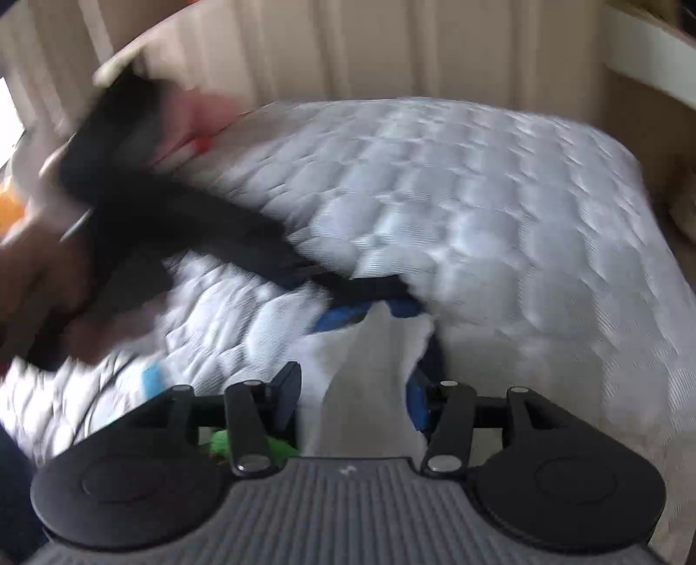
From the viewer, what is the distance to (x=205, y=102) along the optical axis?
48.6 centimetres

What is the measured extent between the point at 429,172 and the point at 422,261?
13.8 centimetres

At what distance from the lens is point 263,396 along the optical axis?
0.091 metres

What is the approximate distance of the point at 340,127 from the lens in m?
0.456

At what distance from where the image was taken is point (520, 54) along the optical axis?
15.32 inches

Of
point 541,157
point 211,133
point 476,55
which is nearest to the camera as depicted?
point 541,157

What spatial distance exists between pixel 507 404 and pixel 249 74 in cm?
79.0

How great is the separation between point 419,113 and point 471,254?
31.8 cm

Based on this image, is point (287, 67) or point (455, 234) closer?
point (455, 234)

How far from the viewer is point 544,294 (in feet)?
0.738

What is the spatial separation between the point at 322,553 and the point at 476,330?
0.209 meters

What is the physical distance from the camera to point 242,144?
49.5 cm

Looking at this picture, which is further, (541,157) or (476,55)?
(476,55)

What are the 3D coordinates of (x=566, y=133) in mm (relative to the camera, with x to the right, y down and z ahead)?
(337, -249, 370)

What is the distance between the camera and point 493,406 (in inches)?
3.19

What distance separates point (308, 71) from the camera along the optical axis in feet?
1.833

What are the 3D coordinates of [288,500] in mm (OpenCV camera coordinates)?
(-10, 36, 47)
